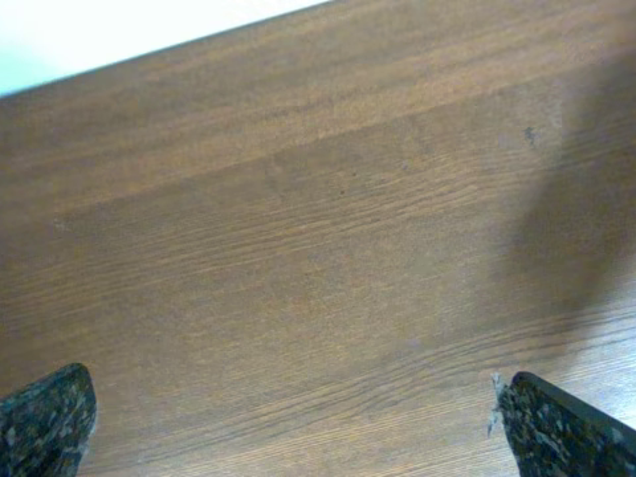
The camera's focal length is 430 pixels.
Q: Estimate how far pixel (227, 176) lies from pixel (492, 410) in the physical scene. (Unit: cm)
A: Approximately 34.9 centimetres.
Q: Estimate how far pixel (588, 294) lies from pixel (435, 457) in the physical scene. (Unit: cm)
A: Approximately 21.6 centimetres.
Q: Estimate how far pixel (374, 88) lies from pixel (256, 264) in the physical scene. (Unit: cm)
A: Approximately 22.2 centimetres.
